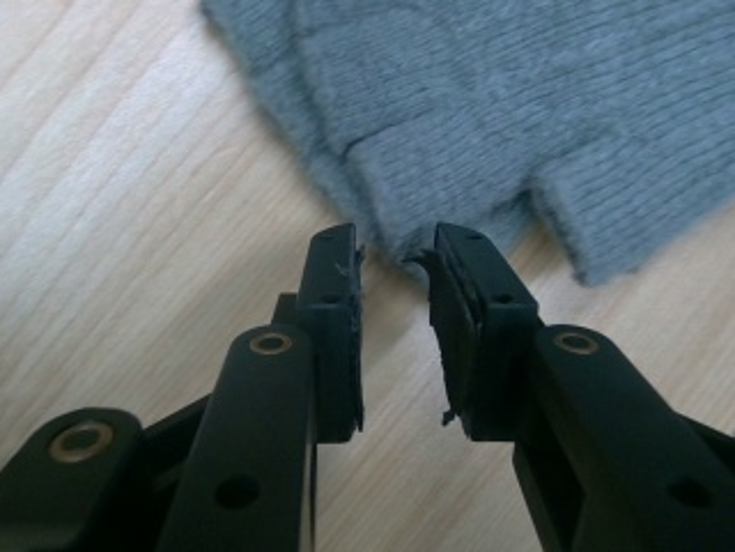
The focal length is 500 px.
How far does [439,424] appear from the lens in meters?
0.122

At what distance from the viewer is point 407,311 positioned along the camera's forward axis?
0.122 meters

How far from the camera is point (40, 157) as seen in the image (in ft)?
0.359

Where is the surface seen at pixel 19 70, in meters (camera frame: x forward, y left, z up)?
(0.109, 0.077, 0.046)

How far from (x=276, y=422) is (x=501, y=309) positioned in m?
0.037

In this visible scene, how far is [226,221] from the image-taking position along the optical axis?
11.5 cm

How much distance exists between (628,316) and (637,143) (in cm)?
4.4

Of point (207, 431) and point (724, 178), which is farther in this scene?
point (724, 178)

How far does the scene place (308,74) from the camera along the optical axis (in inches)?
4.40

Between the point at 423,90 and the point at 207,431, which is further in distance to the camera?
the point at 423,90

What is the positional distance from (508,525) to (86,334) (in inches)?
4.38

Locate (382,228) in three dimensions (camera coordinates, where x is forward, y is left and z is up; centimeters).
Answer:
(10.3, -0.3, 1.0)

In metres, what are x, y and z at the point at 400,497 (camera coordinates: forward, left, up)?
(0.121, -0.008, -0.054)

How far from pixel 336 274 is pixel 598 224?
0.061 meters

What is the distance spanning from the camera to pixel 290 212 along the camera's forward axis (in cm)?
11.8

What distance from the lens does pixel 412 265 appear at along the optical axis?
0.105m

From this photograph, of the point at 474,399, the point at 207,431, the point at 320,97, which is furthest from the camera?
the point at 320,97

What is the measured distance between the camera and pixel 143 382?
112 millimetres

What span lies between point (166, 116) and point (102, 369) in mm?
59

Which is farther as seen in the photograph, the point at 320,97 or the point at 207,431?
the point at 320,97

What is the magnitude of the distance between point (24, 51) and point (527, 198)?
119 mm

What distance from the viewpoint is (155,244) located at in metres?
0.113

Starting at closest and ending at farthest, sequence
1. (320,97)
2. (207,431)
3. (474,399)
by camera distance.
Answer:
(207,431) → (474,399) → (320,97)
